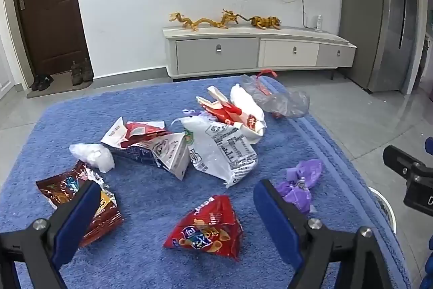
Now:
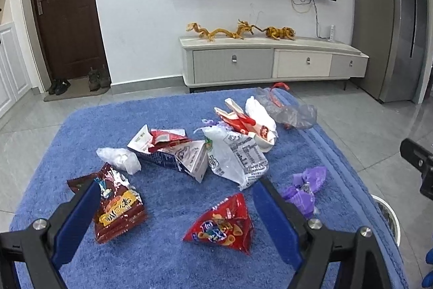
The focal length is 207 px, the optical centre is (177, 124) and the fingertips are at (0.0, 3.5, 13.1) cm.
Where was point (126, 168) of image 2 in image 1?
[99, 166]
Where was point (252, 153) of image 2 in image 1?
[239, 145]
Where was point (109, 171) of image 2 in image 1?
[82, 169]
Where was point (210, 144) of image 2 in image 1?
[190, 136]
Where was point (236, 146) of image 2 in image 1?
[220, 138]
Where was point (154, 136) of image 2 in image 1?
[129, 129]
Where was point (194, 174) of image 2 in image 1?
[173, 171]
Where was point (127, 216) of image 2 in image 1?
[101, 220]
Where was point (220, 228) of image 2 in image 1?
[204, 233]
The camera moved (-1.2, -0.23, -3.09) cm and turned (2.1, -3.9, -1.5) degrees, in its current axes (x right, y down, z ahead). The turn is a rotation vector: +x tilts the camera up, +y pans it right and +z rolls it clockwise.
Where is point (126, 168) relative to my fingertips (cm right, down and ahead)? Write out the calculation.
In image 1: (99, 166)
Lens distortion: too large to triangulate
Estimated depth ≈ 28.8 cm
Right of the camera ≈ -7.3 cm
Down from the camera ≈ 6.4 cm
From the fingertips = (right, down, depth) - fingertips = (-7.3, 6.4, 28.8) - (0.0, 3.5, 13.1) = (-7.3, 2.9, 15.7) cm
Between the fingers? no
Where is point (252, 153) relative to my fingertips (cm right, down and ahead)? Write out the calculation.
In image 1: (239, 145)
Lens distortion: small
Corrected for the turn = (239, 145) rotated by (-2.1, 3.9, 1.5) degrees = (254, 155)
Disparity in x = 254 - 252 = 2 px, too small to triangulate
Estimated depth ≈ 26.7 cm
Right of the camera ≈ 10.3 cm
Down from the camera ≈ 4.0 cm
From the fingertips = (right, down, depth) - fingertips = (10.3, 4.0, 26.7) - (0.0, 3.5, 13.1) = (10.3, 0.5, 13.6) cm
Between the fingers? no
